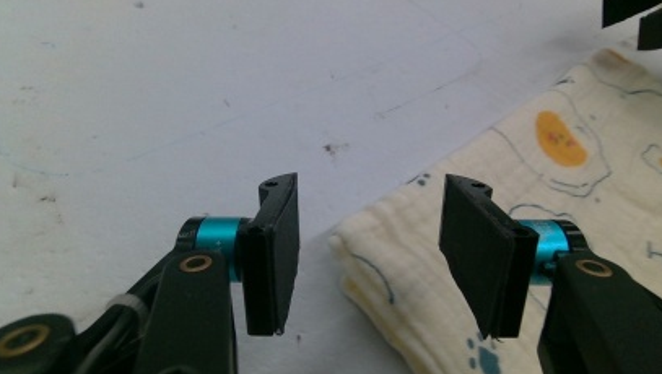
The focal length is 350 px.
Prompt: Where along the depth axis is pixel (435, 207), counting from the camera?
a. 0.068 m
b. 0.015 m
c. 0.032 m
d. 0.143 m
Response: d. 0.143 m

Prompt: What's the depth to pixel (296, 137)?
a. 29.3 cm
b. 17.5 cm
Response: b. 17.5 cm

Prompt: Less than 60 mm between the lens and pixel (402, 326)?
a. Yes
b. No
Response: b. No

